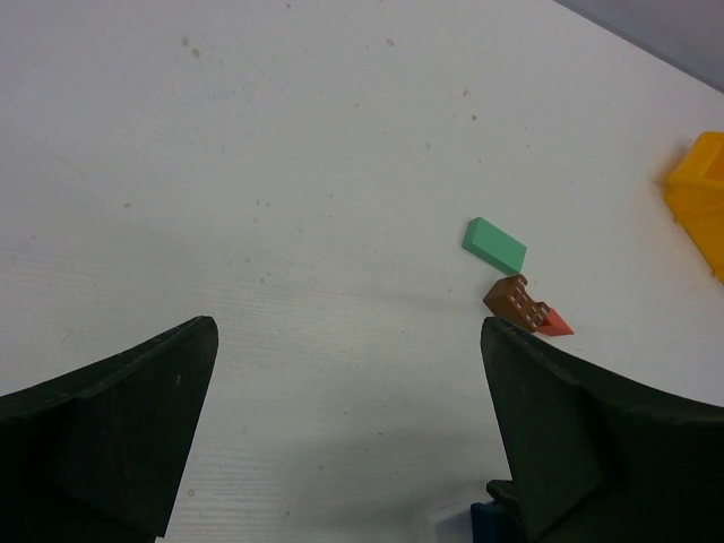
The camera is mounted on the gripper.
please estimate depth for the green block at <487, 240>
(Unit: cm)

40.1

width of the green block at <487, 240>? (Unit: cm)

3.2

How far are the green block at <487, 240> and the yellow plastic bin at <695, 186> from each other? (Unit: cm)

30.7

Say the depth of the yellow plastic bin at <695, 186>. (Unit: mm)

512

